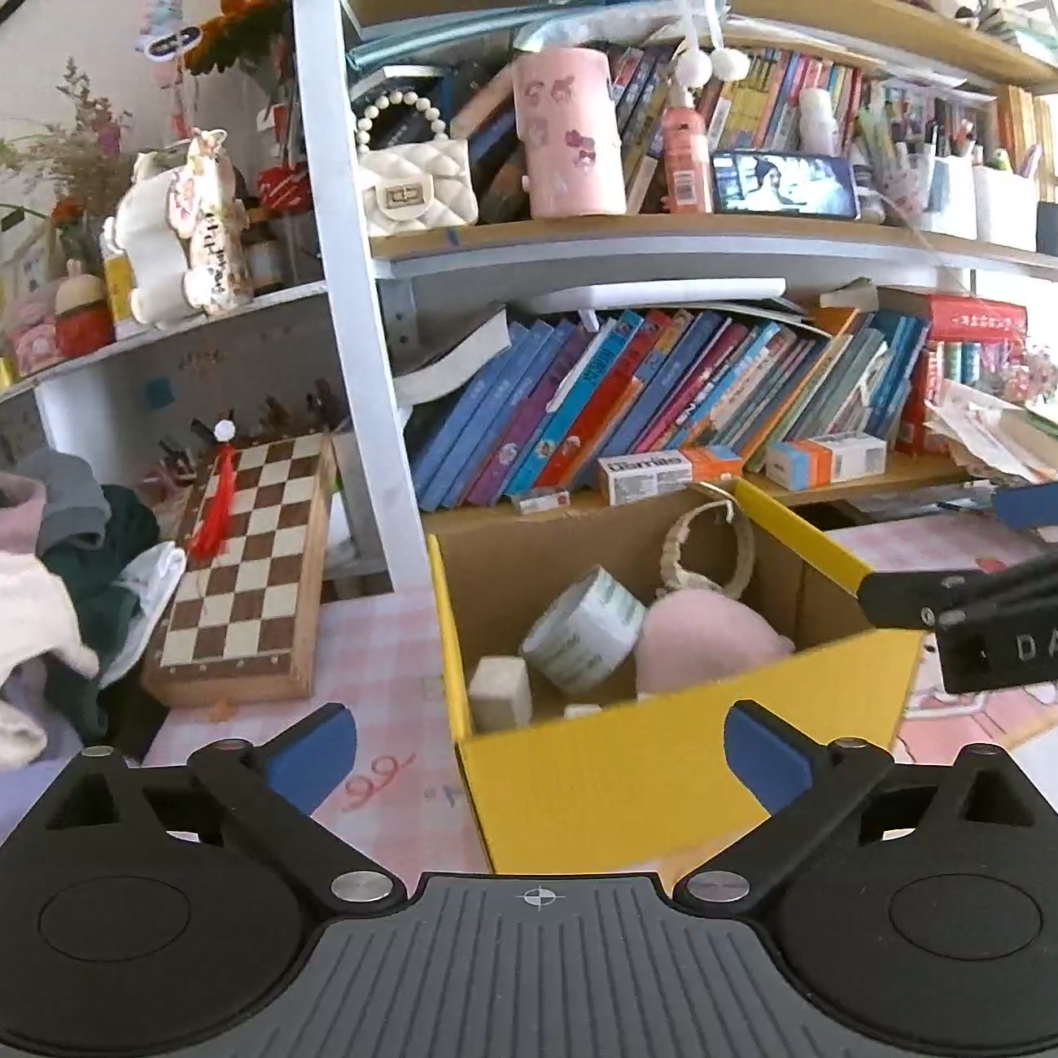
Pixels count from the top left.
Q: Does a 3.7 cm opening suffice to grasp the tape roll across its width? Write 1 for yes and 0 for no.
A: 0
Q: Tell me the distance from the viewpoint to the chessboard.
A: 47.5 cm
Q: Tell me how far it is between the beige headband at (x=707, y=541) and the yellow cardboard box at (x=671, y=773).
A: 23.8 cm
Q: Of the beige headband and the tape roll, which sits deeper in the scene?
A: The beige headband
